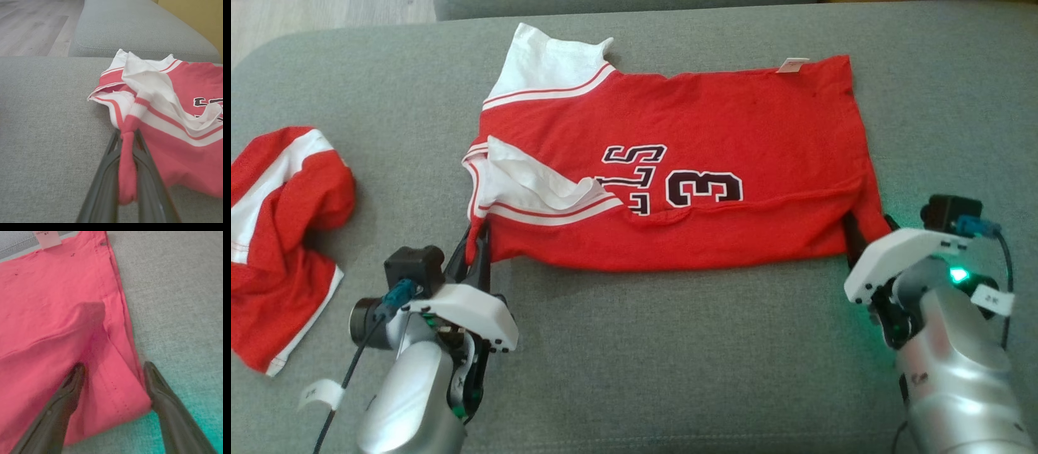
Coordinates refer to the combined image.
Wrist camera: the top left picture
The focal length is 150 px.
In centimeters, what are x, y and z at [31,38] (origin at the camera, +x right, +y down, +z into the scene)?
(-69.7, -64.3, 140.4)

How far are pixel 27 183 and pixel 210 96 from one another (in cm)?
26.4

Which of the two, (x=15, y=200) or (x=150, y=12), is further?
(x=150, y=12)

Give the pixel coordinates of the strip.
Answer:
(126,161)

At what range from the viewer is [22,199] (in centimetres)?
12.7

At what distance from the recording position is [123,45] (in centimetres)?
49.0

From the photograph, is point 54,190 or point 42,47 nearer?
point 54,190

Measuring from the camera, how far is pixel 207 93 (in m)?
0.232

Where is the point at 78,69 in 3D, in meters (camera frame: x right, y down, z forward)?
(-0.060, -0.077, 0.291)

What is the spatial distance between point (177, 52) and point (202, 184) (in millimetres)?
490

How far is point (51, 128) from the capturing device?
7.11 inches

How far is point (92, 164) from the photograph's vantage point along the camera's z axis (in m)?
0.149

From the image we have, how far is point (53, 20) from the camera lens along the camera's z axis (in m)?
1.820

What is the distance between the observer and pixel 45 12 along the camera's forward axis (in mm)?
2079

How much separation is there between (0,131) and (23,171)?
0.062 meters

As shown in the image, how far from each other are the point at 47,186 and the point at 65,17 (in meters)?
2.257

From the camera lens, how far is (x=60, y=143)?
166 millimetres

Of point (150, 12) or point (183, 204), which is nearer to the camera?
point (183, 204)
